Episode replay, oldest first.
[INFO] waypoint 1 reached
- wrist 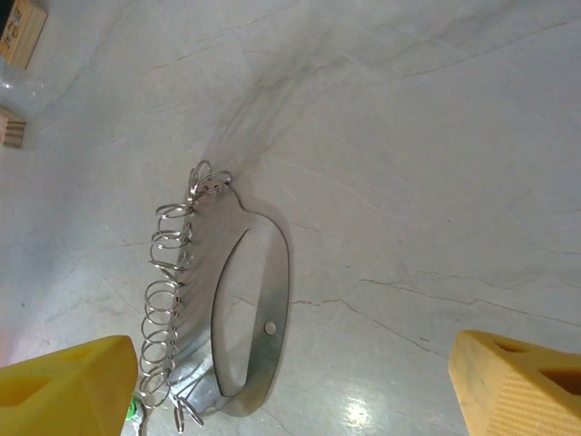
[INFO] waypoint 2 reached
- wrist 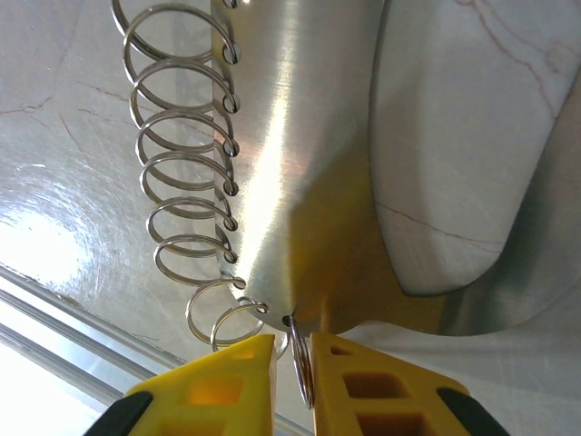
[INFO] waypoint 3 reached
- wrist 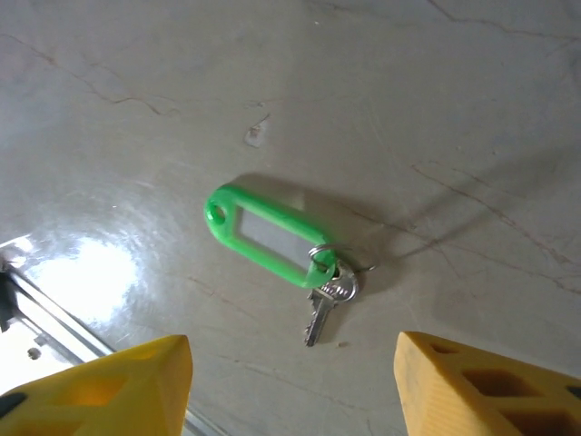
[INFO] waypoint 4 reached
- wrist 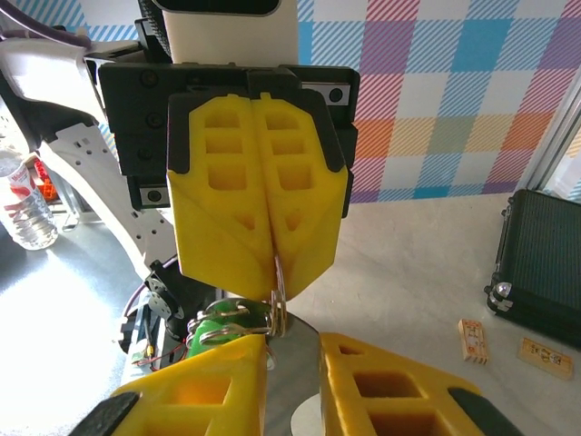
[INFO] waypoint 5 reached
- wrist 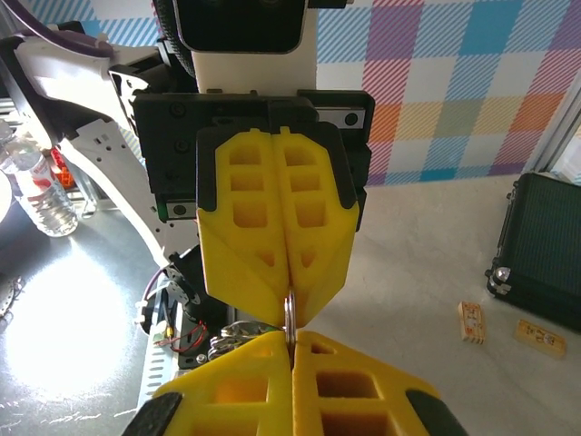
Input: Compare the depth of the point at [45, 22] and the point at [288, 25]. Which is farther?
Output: point at [45, 22]
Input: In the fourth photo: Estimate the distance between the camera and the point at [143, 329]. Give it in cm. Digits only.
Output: 52.9
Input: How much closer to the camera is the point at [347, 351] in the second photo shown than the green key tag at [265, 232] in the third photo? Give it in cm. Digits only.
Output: 3.5
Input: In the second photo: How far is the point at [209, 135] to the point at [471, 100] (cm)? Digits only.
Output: 5.7
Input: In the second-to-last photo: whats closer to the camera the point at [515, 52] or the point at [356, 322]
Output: point at [356, 322]
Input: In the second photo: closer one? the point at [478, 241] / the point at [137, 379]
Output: point at [478, 241]
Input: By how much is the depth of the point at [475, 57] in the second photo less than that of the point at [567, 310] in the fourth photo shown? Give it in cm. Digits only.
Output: 41.9
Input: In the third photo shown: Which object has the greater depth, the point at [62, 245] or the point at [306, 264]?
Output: point at [62, 245]
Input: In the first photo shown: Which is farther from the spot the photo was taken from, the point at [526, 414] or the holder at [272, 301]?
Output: holder at [272, 301]
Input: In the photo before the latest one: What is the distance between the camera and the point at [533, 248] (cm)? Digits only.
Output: 56.6
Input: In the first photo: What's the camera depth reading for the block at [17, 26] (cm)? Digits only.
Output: 31.9
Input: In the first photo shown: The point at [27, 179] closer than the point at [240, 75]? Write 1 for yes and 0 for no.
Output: 0
